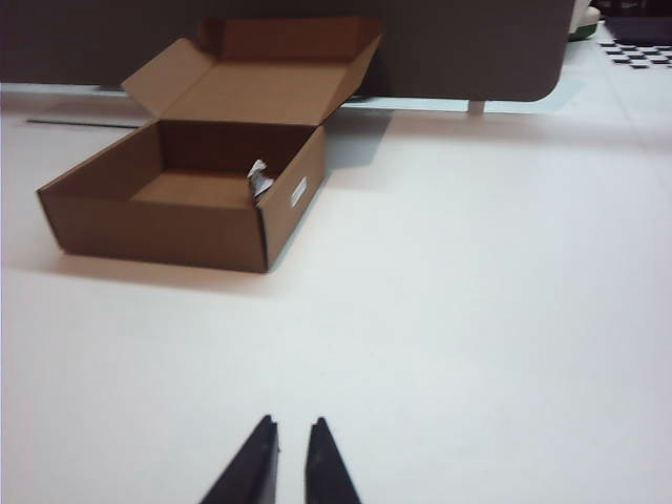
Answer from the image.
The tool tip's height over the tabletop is 6.2 inches.
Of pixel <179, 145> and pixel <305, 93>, pixel <305, 93> is higher.
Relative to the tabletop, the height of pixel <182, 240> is 1.1 inches.
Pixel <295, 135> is 1.9 inches above the tabletop.
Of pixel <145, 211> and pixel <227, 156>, pixel <145, 211> is higher.
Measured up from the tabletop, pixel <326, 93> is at 2.8 inches.
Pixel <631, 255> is 0.0 inches above the tabletop.
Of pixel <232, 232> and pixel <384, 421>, pixel <384, 421> is lower.
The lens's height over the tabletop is 9.5 inches.
